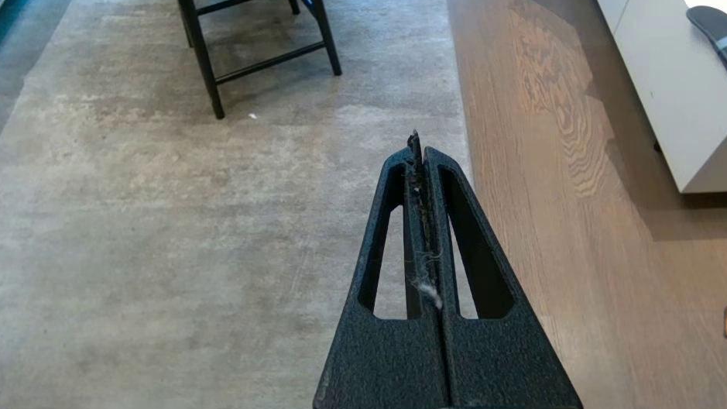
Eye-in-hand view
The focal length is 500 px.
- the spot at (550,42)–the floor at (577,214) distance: 0.69 metres.
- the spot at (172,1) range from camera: 1.91 metres.
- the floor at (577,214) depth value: 1.30 metres.
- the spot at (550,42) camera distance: 1.66 metres.
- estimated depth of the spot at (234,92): 1.63 metres.
